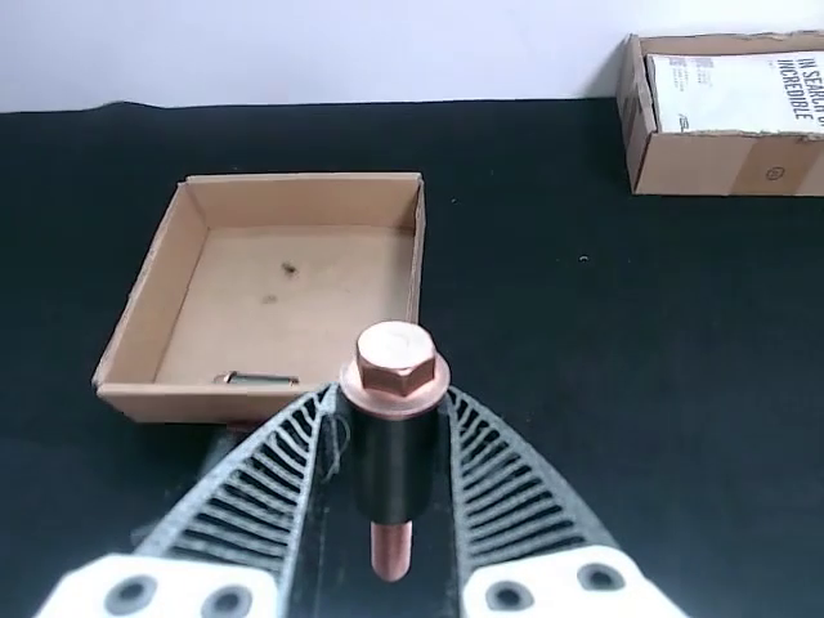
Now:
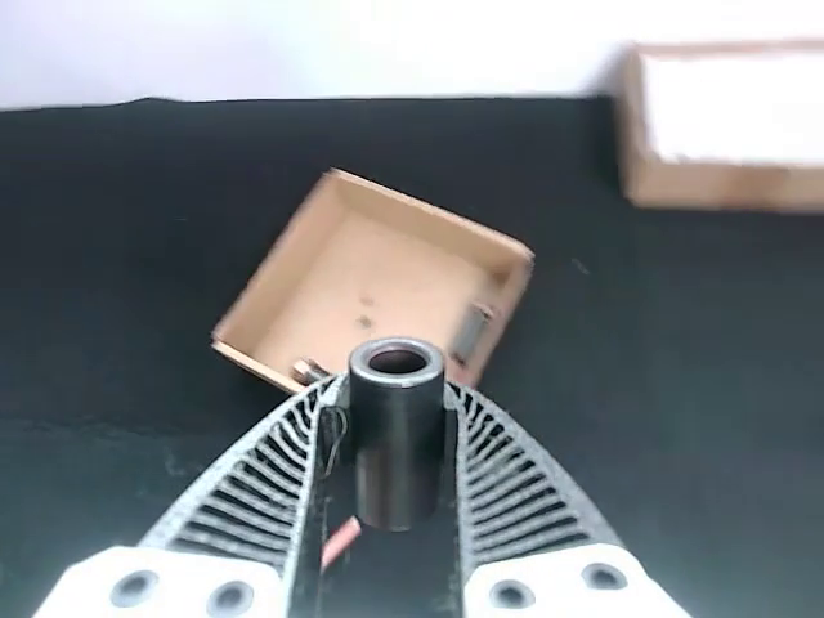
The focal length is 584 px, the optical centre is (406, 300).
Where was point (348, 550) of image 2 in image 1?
hidden
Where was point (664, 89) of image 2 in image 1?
[673, 75]
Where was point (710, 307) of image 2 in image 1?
[747, 297]
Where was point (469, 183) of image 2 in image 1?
[462, 182]
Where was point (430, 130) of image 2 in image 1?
[421, 136]
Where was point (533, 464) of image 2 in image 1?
on the gripper
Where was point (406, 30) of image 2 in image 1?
[395, 26]
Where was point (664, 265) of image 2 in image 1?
[689, 256]
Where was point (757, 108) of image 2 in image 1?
[777, 88]
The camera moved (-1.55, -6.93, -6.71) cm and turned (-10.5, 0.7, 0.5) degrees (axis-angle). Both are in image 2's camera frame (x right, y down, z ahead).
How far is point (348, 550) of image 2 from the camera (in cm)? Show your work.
In image 1: hidden, so can't triangulate
Estimated depth: about 36.2 cm
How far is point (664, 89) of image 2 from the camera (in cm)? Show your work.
In image 1: (673, 75)
Lens distortion: small
Corrected for the turn = (673, 75) rotated by (10.5, -0.7, -0.5) degrees = (687, -60)
Shift in y = -60 - 89 = -149 px
Pixels from centre = -60 - 300 = -360 px
Depth = (focal length * move down - pixels from centre * move ahead) / shift = (584 * (-6.93) - (-360) * (-6.71)) / (-149) = (-4047.12 - 2415.6) / (-149) = -6462.72 / (-149) = 43.4 cm
